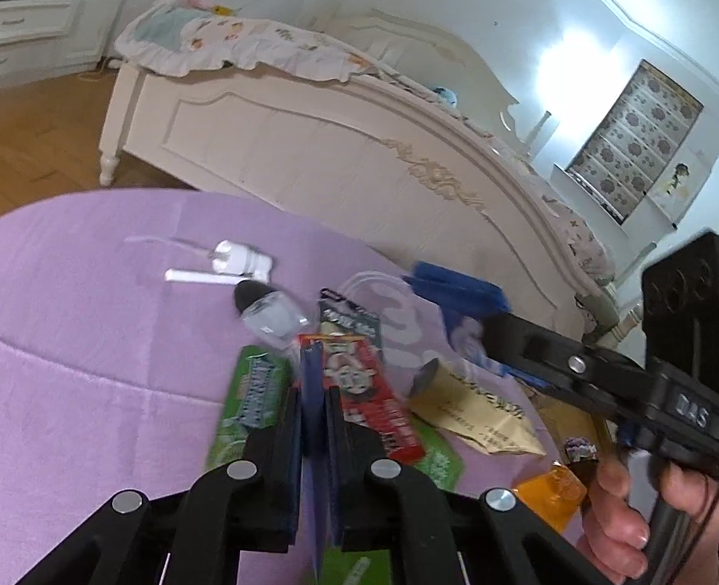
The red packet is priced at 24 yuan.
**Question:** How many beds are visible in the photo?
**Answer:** One bed.

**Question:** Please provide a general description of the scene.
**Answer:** A black gripper, with a person's hand at the right, is positioned over a purple surface holding several colourful packets and some small white items. Behind it stands a pale bed with a carved panel and floral bedding. The room also has a wooden floor and a patterned blind on the far wall.

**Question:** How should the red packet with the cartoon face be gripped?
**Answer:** Gently, by its edges, without crushing it.

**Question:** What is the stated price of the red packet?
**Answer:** The stated price of the red packet is 24 yuan.

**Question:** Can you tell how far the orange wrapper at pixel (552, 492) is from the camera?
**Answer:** around 0.254 m

